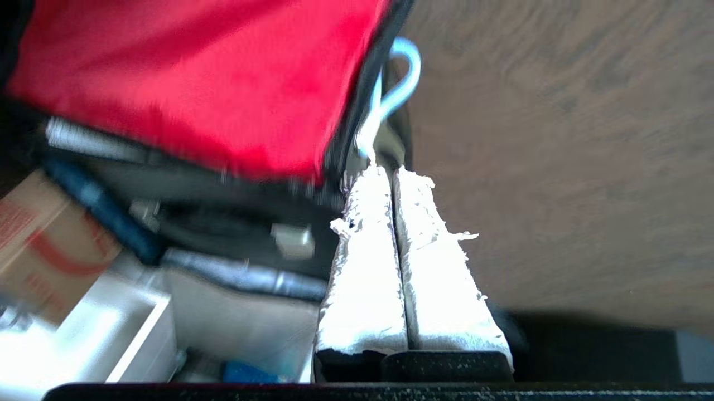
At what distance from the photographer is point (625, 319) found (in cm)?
52.9

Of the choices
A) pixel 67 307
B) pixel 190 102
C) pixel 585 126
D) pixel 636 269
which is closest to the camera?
pixel 190 102

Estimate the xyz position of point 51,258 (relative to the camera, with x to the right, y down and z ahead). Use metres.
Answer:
(-0.462, 0.083, 0.537)

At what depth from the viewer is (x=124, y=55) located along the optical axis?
263 millimetres

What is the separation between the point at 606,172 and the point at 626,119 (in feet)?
0.206

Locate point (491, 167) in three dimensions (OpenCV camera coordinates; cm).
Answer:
(14.2, -3.8, 38.5)

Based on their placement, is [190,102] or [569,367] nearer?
[190,102]

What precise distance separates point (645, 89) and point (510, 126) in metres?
0.103

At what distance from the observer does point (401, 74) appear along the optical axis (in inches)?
12.77

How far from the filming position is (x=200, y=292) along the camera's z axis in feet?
3.381

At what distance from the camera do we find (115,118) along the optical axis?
10.34 inches

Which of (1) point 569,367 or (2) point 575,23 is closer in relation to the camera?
(2) point 575,23

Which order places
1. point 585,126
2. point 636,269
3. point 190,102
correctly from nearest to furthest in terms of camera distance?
point 190,102 < point 585,126 < point 636,269

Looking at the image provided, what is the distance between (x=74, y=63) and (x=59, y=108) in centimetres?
3.7

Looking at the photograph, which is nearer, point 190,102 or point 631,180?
point 190,102

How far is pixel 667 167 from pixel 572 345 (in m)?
0.331

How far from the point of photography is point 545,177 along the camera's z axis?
1.227ft

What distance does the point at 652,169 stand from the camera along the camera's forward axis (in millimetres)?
330

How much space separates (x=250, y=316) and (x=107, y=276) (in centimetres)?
40.7

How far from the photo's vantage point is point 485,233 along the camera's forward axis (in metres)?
0.470

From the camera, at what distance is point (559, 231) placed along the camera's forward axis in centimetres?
42.8

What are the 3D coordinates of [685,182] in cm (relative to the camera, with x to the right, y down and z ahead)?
(30.3, -1.9, 33.1)

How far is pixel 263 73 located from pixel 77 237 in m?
0.540
